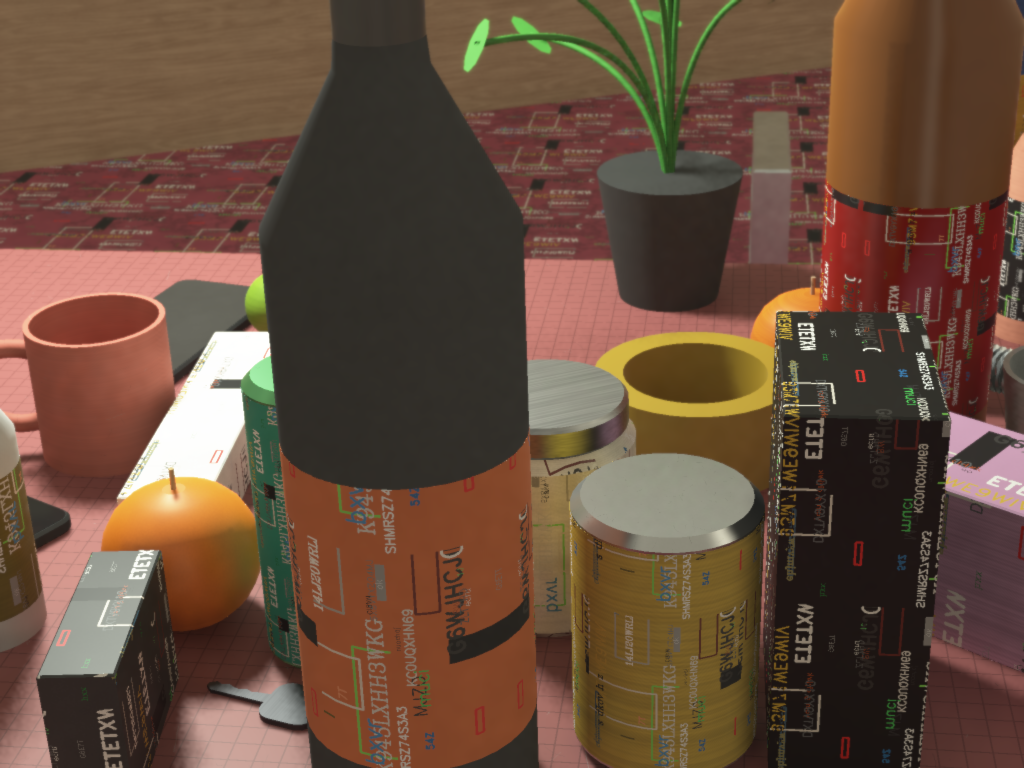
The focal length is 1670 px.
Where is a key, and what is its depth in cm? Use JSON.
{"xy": [273, 704], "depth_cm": 70.1}
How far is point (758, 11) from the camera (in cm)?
420.5
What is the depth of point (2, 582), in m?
0.736
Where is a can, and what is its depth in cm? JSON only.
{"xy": [666, 611], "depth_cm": 61.4}
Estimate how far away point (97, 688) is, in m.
0.618
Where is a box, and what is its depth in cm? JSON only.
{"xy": [110, 665], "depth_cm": 62.1}
